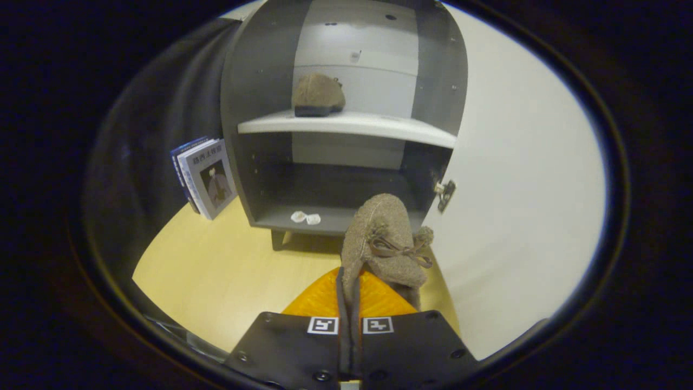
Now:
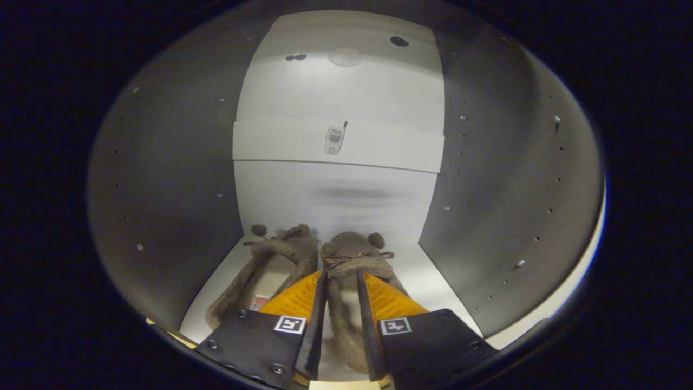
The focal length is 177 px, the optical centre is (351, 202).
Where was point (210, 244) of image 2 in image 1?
[265, 99]
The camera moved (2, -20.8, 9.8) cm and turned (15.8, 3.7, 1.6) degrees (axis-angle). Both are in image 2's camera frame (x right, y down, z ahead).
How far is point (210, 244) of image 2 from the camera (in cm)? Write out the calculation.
In image 1: (265, 99)
Lens distortion: too large to triangulate
Depth by eye ≈ 18.7 cm
